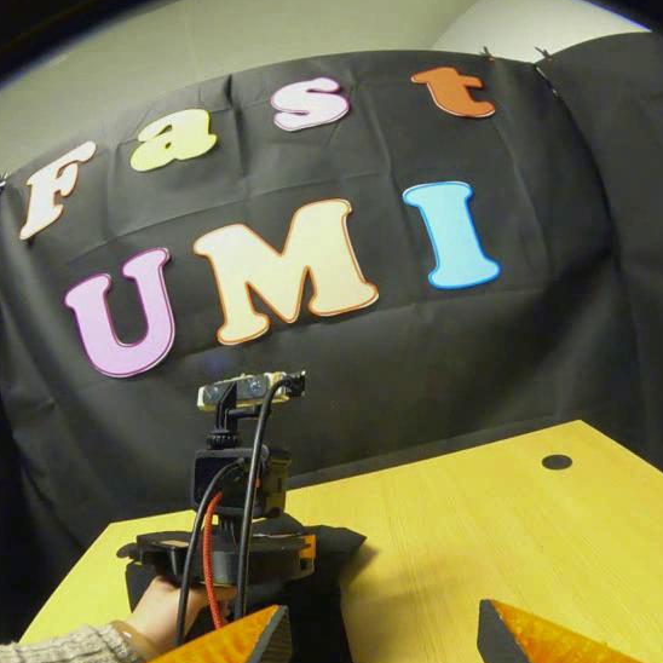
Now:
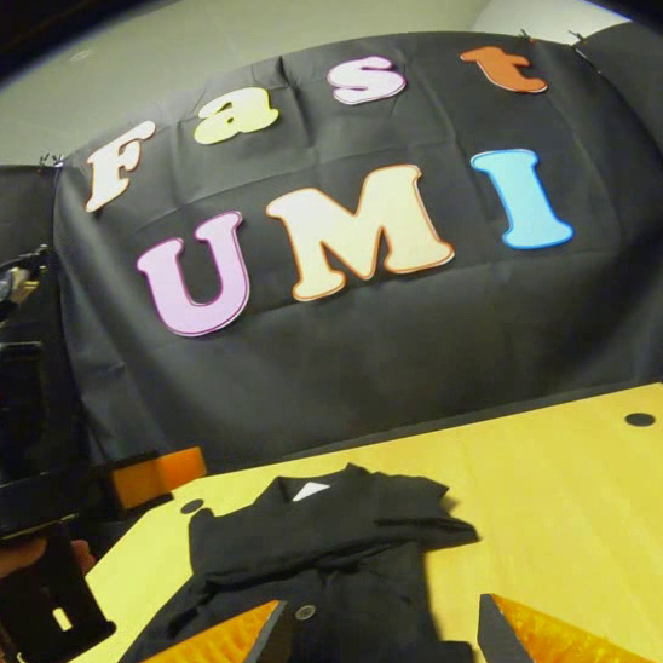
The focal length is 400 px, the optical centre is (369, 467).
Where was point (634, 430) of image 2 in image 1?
[551, 472]
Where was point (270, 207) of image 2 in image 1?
[197, 244]
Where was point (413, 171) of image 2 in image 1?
[343, 206]
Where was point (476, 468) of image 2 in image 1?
[394, 514]
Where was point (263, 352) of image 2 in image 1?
[187, 395]
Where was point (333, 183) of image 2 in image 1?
[262, 219]
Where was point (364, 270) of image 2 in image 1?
[288, 313]
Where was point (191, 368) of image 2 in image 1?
[119, 409]
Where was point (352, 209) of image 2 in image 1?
[279, 248]
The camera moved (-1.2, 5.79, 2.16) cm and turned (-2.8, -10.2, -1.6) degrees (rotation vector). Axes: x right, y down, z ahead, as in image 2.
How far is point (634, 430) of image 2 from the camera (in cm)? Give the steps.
Match in image 1: (551, 472)
Lens distortion: too large to triangulate
Estimated depth ≈ 50.5 cm
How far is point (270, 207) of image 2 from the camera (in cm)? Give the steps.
Match in image 1: (197, 244)
Lens distortion: too large to triangulate
Estimated depth ≈ 68.8 cm
